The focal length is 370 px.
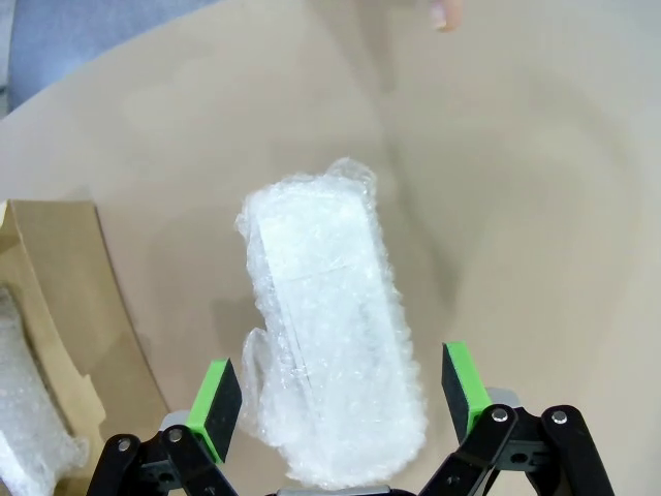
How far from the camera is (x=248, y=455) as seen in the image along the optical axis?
25.2 centimetres

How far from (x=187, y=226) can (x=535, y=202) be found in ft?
0.779

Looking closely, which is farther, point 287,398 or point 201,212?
point 201,212

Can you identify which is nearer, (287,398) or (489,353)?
(287,398)

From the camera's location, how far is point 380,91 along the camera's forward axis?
22.8cm

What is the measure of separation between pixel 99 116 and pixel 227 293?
6.61 inches

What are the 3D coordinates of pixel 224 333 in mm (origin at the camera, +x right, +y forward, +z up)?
(-74, 243, -53)

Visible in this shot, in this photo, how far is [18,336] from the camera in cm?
23.0

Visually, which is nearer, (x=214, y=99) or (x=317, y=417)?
(x=317, y=417)

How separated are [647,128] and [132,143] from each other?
1.342 ft

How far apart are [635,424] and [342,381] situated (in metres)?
0.317

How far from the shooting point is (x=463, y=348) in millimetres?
129

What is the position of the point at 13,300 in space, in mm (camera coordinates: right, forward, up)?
(-281, 242, -40)

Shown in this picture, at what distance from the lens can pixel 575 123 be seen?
22.7 centimetres

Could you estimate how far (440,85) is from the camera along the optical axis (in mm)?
227

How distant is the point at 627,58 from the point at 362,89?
24.4cm

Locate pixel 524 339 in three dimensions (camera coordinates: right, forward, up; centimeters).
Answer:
(13.6, 24.2, -6.1)

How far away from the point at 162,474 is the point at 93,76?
28.2 cm

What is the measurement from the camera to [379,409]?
163 mm

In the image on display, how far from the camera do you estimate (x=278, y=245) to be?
0.155m

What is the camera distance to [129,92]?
22.9 centimetres
